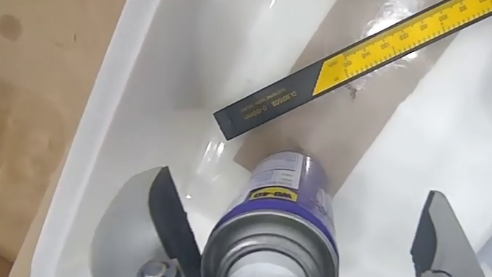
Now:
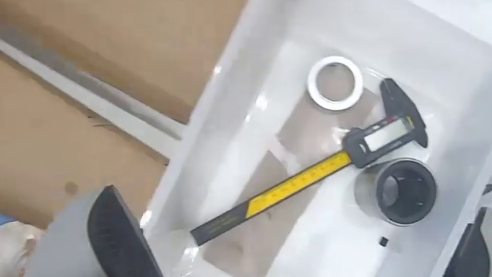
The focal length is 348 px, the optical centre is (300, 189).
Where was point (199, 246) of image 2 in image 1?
[228, 141]
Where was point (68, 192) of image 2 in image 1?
[8, 34]
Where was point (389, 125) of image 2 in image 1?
out of view
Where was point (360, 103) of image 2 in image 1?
out of view
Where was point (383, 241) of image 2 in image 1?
out of view
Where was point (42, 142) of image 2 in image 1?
out of view
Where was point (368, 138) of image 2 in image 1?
out of view
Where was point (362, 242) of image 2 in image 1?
out of view
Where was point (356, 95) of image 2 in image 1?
out of view
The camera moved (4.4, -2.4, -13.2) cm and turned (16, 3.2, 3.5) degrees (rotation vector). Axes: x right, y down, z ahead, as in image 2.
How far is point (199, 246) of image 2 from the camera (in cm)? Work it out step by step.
In image 1: (228, 141)
Lens distortion: small
Corrected for the turn = (228, 141) rotated by (-16, -3.2, -3.5) degrees = (207, 244)
Shift in x = 207 − 199 = 8 px, too small to triangulate
Depth ≈ 32.1 cm
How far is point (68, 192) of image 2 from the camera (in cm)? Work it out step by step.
In image 1: (8, 34)
Lens distortion: too large to triangulate
Depth ≈ 31.5 cm
